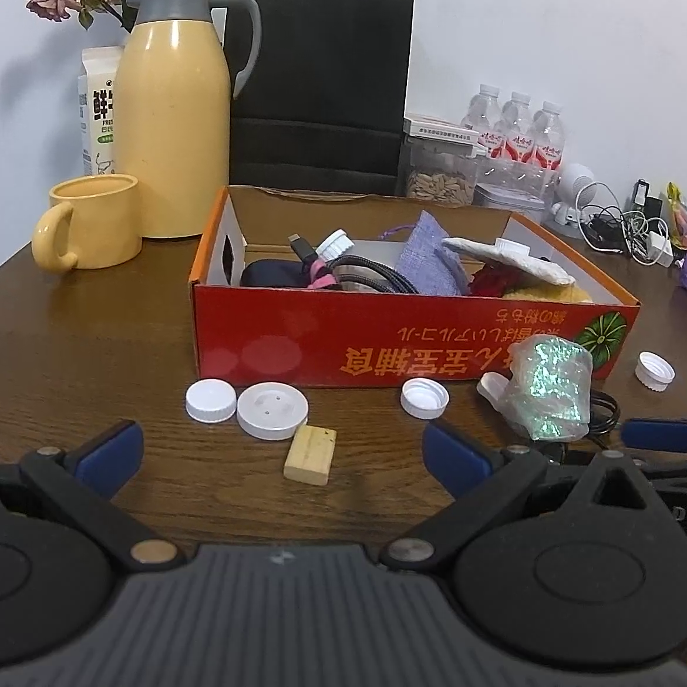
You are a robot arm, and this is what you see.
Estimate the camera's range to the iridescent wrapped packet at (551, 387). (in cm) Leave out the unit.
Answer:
20.9
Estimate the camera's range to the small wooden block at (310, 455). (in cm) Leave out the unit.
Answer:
21.0
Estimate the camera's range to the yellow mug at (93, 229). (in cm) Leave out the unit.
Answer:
38.8
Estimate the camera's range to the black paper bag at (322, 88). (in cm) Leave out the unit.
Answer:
53.6
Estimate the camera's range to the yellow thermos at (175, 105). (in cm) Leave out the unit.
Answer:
41.4
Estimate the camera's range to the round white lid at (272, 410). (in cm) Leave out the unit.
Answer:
24.0
